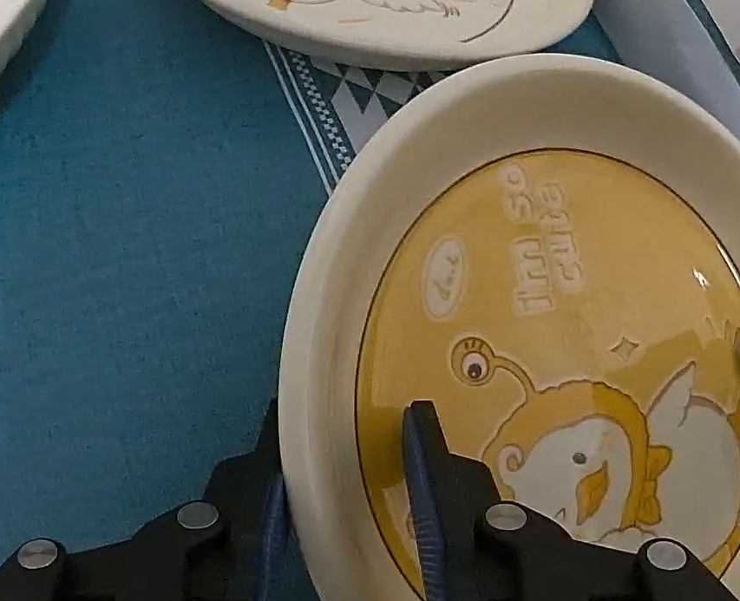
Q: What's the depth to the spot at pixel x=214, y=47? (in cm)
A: 15.0
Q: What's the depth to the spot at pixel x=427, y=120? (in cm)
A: 11.1
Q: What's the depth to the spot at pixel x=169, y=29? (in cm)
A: 14.7
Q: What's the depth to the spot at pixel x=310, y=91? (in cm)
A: 15.3
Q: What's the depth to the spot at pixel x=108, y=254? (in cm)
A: 12.7
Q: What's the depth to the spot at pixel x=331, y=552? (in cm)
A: 8.8
